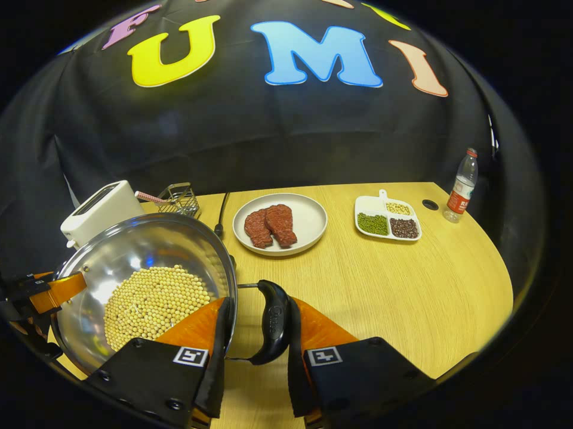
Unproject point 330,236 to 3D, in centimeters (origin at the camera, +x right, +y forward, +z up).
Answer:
(9.6, 40.7, -5.3)

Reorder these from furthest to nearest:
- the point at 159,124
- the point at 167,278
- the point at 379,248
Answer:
the point at 159,124
the point at 379,248
the point at 167,278

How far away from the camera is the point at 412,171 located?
0.575 metres

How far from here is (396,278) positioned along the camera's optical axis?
0.957 feet

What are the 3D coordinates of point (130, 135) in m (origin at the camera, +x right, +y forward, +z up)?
(-0.479, 0.409, 0.297)

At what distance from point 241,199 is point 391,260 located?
43.7 centimetres

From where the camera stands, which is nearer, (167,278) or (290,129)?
(167,278)

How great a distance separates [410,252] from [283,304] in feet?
1.132

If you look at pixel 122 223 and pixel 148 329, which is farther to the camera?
pixel 122 223

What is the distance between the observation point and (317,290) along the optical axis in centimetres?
29.7

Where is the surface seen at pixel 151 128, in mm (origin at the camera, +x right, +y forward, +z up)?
(-403, 429, 313)

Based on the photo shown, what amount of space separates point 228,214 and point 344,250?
1.016 feet

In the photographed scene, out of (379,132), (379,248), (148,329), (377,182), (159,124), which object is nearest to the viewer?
(148,329)

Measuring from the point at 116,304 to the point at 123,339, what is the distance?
0.210 ft

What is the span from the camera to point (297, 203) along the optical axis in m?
0.493

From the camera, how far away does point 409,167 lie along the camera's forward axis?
1.865 feet

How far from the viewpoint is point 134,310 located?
148 mm

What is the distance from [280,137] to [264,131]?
2.04 inches

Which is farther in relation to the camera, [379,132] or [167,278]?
[379,132]

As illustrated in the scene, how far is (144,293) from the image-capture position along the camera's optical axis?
0.174 meters

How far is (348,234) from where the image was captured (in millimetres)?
406

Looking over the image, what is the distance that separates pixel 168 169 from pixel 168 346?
620 mm

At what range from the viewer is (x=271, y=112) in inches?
18.62
